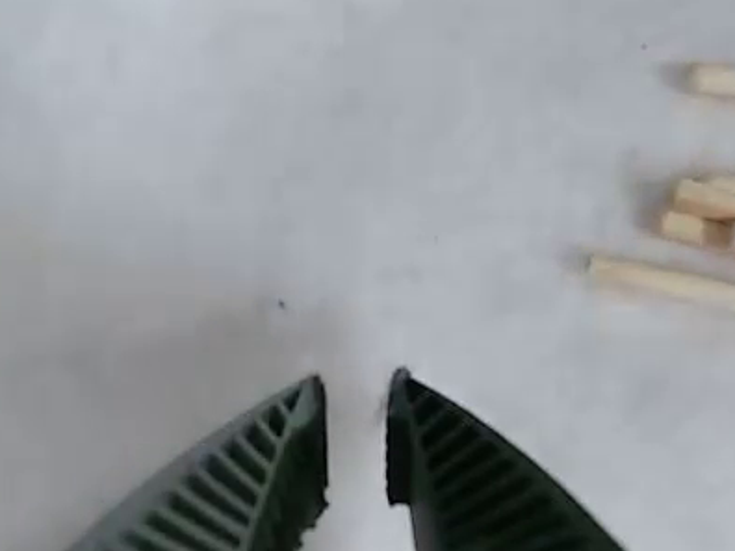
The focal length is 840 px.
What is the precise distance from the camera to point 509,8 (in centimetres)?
15.7

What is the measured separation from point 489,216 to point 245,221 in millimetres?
44

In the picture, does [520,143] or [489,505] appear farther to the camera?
[520,143]

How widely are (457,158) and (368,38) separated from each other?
0.096 feet

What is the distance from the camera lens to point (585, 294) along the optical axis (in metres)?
0.145

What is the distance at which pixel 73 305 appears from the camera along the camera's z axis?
149mm

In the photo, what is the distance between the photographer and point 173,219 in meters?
0.151

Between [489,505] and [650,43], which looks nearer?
[489,505]

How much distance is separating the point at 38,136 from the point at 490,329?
3.56 inches

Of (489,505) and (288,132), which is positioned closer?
(489,505)

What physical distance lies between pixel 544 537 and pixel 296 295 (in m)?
0.068

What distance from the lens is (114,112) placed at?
0.512 feet

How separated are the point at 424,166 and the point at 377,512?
6.1 cm

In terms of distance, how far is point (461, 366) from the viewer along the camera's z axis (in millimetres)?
144

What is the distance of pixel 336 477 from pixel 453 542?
0.049 metres

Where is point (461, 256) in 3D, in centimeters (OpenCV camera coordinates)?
(1.7, -0.3, 14.8)

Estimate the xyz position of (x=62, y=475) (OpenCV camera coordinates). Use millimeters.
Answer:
(-51, 34, 143)

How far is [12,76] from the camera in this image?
0.158 metres

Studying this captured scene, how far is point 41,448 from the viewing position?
14.4cm

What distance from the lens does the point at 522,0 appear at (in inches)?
6.17

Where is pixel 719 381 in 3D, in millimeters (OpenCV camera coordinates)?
(59, 18, 142)
